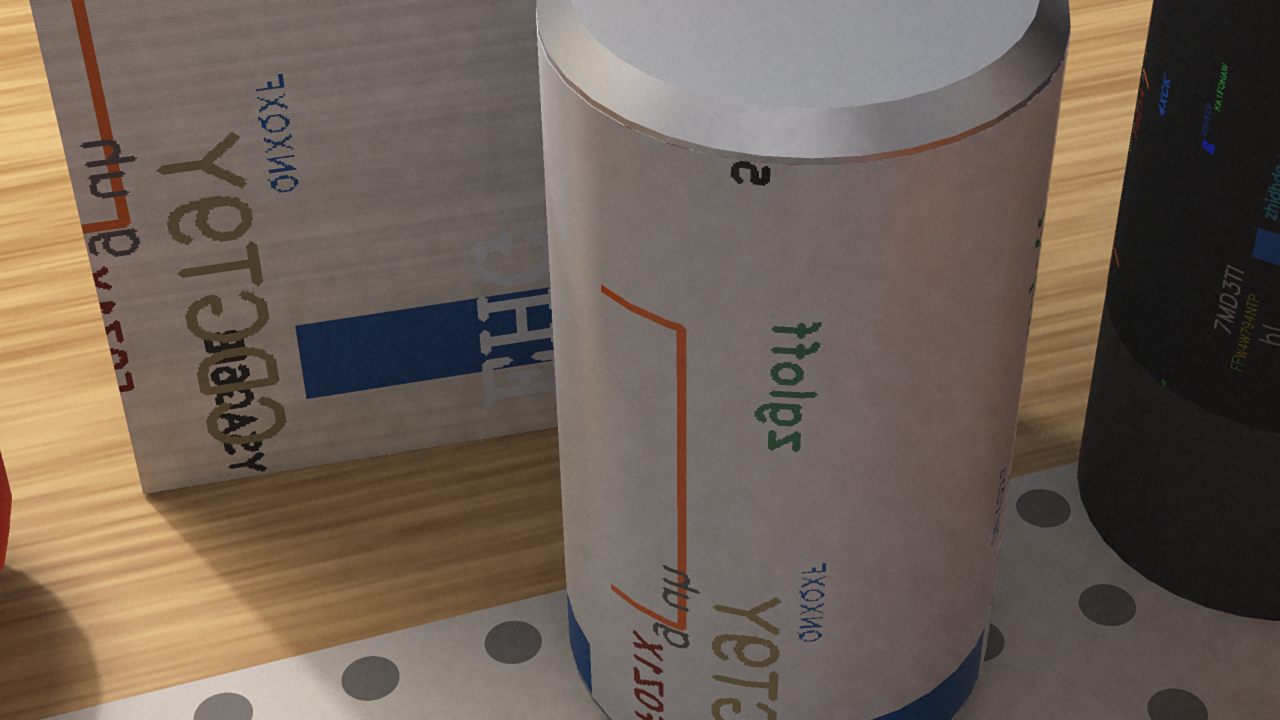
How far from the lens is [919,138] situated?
24.7cm

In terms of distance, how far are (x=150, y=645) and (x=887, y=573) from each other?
12.6cm

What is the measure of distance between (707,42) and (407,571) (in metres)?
0.135

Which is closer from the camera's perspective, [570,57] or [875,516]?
[570,57]

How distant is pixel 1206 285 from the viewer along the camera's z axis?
1.033 ft

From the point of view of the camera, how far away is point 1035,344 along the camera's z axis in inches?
15.79

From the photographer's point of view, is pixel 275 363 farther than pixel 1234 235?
Yes

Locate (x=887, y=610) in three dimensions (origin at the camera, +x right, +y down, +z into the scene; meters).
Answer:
(0.034, 0.034, 0.298)

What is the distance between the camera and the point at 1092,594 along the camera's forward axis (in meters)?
0.354

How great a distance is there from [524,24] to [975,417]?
9.6 cm

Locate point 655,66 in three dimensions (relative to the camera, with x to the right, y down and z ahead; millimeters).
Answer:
(2, -34, 252)

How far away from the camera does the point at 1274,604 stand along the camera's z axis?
1.136 feet

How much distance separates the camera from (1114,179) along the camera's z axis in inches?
17.29

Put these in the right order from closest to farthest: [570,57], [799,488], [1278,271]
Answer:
[570,57] < [799,488] < [1278,271]

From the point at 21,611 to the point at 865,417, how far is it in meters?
0.157

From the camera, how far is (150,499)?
14.72 inches

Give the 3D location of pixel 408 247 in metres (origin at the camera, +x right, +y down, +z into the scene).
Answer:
(-0.037, -0.018, 0.352)

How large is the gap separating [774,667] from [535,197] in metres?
0.092

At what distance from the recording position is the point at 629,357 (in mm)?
275

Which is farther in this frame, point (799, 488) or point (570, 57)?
point (799, 488)

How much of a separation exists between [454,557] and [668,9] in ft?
0.428

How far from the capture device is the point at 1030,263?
0.278m

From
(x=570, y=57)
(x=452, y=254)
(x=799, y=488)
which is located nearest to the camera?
(x=570, y=57)
